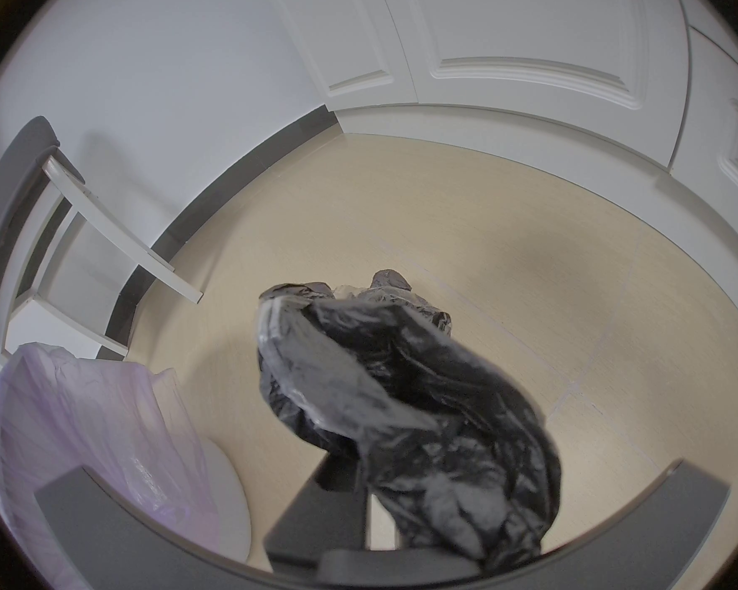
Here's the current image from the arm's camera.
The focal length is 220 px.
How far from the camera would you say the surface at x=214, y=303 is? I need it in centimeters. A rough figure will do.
approximately 36 cm
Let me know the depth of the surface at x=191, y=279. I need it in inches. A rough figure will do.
approximately 18 in
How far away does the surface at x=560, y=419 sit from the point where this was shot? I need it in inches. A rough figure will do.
approximately 4 in
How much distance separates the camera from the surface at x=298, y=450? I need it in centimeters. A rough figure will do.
approximately 18 cm
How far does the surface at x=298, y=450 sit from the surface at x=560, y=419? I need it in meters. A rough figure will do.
approximately 0.23 m
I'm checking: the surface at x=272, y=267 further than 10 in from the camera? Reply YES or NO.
YES
